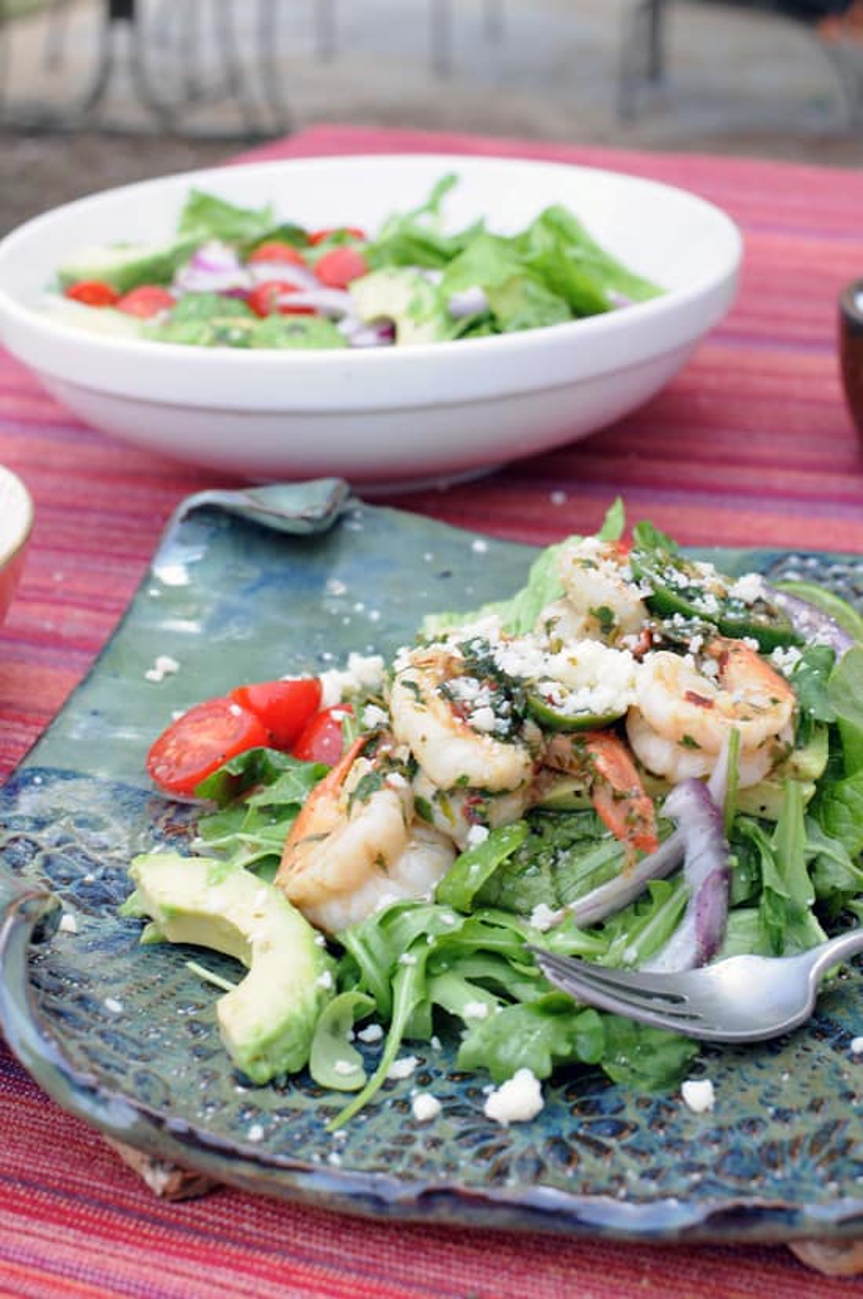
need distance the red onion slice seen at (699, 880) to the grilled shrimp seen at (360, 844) 82mm
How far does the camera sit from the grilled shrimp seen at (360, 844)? 584mm
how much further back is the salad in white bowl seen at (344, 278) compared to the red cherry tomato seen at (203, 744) 280mm
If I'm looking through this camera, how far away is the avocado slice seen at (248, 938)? 572mm
